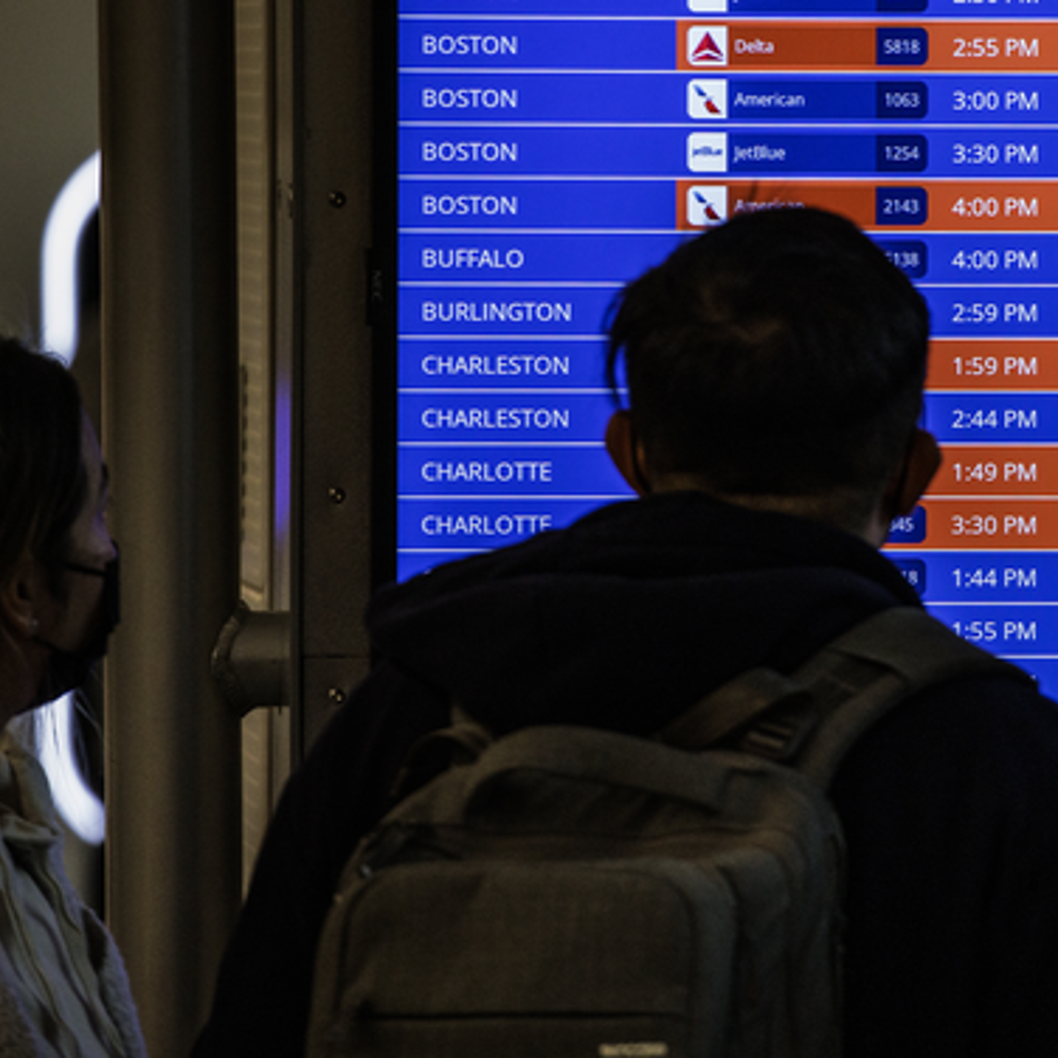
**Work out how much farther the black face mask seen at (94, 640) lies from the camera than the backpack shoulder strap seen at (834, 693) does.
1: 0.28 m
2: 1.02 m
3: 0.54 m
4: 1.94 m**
1

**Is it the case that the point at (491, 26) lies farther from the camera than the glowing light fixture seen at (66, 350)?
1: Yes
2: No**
2

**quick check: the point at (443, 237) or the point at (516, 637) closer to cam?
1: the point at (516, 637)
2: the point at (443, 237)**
1

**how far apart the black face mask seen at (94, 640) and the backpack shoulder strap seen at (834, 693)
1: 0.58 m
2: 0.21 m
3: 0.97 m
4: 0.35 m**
1

